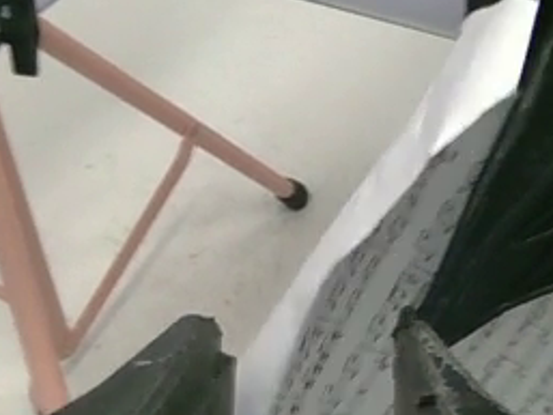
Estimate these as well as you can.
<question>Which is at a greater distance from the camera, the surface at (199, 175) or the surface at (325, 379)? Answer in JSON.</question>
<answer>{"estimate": "surface at (199, 175)"}</answer>
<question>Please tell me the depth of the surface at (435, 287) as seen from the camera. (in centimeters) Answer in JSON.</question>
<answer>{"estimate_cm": 26.1}</answer>
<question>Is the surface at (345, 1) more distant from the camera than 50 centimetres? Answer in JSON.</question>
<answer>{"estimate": true}</answer>
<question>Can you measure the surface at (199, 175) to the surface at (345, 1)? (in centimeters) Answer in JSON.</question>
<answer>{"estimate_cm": 31.4}</answer>
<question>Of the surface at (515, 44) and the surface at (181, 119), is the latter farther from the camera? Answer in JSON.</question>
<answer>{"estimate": true}</answer>
